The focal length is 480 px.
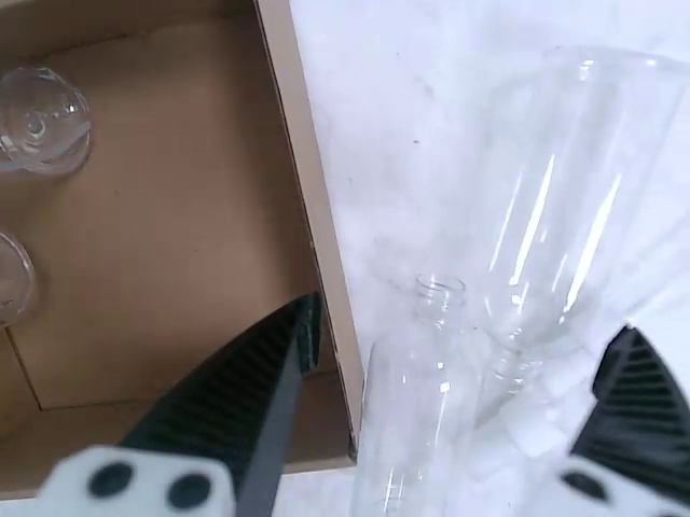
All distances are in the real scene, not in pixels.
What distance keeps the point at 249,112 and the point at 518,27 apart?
97 mm

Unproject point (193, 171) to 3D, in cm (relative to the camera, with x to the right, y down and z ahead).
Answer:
(-6.0, -3.3, 18.4)

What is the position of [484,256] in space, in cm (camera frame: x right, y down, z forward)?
(5.0, -0.1, 18.3)

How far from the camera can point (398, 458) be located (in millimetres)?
210

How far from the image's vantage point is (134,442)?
81mm

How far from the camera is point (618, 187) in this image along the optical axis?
0.574 feet

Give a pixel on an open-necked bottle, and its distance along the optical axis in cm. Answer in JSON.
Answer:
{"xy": [411, 420], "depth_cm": 20.5}

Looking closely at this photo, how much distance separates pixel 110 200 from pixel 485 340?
15.7 centimetres

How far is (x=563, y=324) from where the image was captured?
18.9 centimetres

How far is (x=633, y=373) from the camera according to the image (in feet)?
0.332

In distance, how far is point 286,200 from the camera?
18.5 cm

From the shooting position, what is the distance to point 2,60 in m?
0.170

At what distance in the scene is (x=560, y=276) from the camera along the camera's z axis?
0.184 meters

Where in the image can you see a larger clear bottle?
(562,183)

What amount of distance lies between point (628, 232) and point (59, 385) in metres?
0.241

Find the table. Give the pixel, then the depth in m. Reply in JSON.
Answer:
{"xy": [431, 96], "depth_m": 0.171}

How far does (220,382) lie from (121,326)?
0.415 ft
